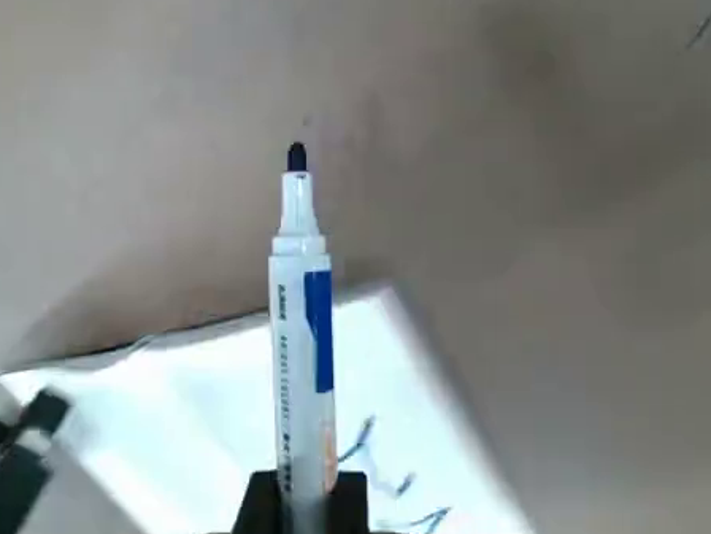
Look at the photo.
- camera-nearest of the marker at pixel <300, 342> and the notebook at pixel <218, 406>: The marker.
- measured distance the marker at pixel <300, 342> to the notebook at pixel <218, 406>: 205 mm.
- the surface at <686, 134> to the surface at <59, 523> dist: 554 mm.
- the surface at <665, 506> z distance from camera: 266 mm.
- sensor-to-surface at <686, 134> distance: 175 mm.
- depth reading for the surface at <138, 181>: 255 mm.
